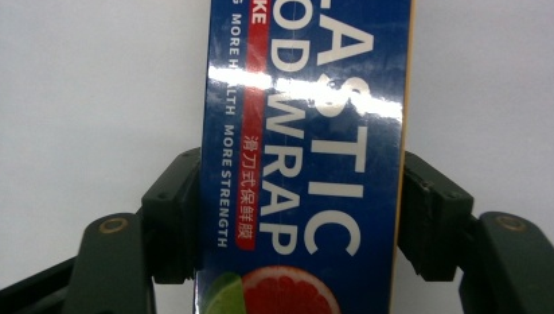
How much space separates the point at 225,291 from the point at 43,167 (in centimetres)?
11.5

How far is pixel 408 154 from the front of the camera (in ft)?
0.285

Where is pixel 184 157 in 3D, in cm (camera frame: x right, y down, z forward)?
(-2.7, 0.0, 8.5)

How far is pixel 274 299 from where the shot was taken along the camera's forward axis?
7.3 centimetres

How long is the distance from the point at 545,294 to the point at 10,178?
188 mm

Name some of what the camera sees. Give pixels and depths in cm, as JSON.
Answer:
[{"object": "box", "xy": [309, 131], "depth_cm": 7.1}]

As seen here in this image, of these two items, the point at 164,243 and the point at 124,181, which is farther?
the point at 124,181

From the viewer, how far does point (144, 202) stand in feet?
0.204

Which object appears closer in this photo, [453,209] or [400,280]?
[453,209]

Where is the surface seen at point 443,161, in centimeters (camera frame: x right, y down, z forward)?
(6.9, 0.2, 12.0)

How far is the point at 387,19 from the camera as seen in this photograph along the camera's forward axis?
0.070 m

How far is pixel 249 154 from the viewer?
72 millimetres

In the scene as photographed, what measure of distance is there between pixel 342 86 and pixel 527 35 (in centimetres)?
10.2

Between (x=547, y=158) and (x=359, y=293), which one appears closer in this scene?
(x=359, y=293)

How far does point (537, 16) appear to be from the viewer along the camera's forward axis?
11.7 cm

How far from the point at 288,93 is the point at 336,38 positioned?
1.8 centimetres

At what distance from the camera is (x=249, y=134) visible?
0.072 m

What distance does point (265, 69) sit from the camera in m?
0.072
